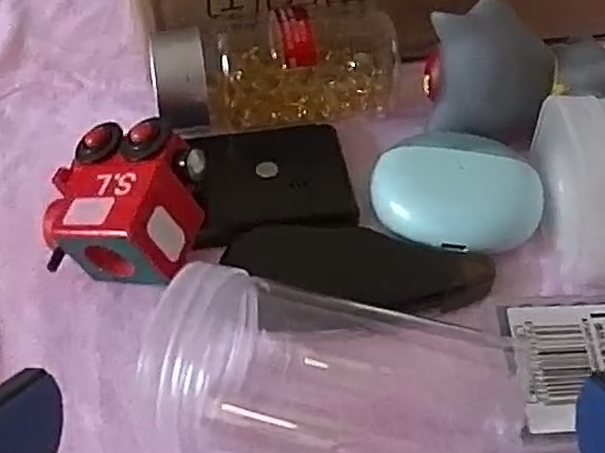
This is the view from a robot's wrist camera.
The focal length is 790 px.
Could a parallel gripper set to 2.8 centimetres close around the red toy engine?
No.
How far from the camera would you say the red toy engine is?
~23.0 centimetres.
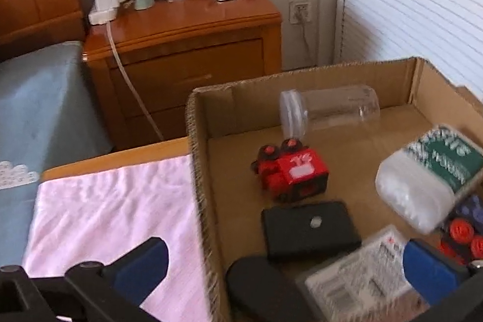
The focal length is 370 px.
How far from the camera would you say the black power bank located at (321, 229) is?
~26.6 centimetres.
